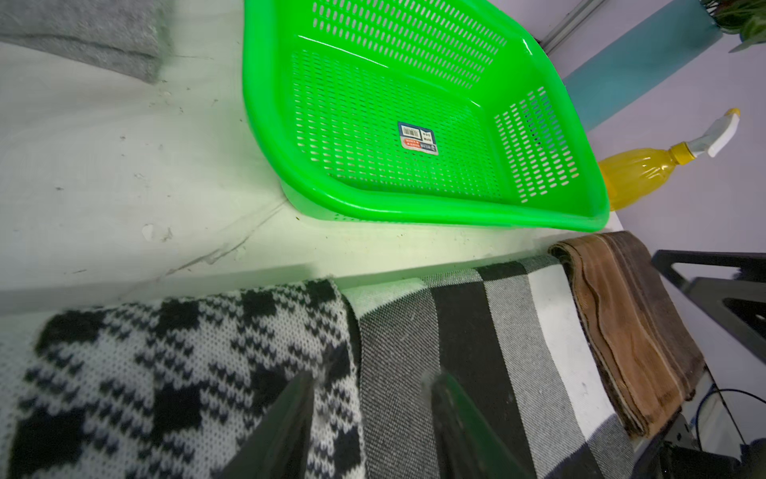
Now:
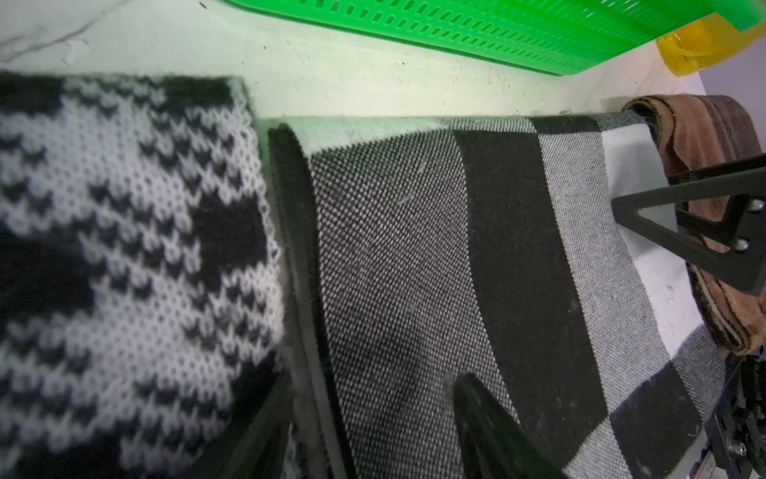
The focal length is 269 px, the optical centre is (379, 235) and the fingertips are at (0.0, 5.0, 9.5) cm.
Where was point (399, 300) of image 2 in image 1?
[399, 395]
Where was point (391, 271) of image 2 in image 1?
[395, 377]
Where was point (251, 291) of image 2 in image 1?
[343, 390]
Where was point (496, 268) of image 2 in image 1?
[457, 374]
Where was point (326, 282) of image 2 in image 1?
[362, 385]
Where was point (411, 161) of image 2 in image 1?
[407, 314]
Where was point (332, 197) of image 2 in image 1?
[369, 341]
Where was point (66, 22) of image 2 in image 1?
[237, 239]
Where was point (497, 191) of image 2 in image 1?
[457, 322]
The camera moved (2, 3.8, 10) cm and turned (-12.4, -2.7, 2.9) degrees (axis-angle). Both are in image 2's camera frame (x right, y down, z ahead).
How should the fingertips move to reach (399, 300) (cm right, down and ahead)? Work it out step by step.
Match in image 1: (399, 395)
Lens distortion: small, but non-square pixels can throw off triangulation
Estimated depth ≈ 10.7 cm
Right of the camera ≈ 0.8 cm
Down from the camera ≈ 2.4 cm
From the fingertips = (right, down, depth) − fingertips = (0.8, 2.4, 10.7) − (0.0, 5.0, 9.5) = (0.8, -2.6, 1.2) cm
Between the fingers? no
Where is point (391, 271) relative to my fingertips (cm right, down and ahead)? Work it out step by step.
Match in image 1: (395, 377)
Lens distortion: small, but non-square pixels can throw off triangulation
Estimated depth ≈ 10.7 cm
Right of the camera = (x − centre x) × depth ÷ focal length = (391 − 379) × 10.7 ÷ 269 = 0.5 cm
Down from the camera = (y − centre y) × depth ÷ focal length = (271 − 235) × 10.7 ÷ 269 = 1.4 cm
From the fingertips = (right, down, depth) − fingertips = (0.5, 1.4, 10.7) − (0.0, 5.0, 9.5) = (0.5, -3.6, 1.2) cm
Between the fingers? no
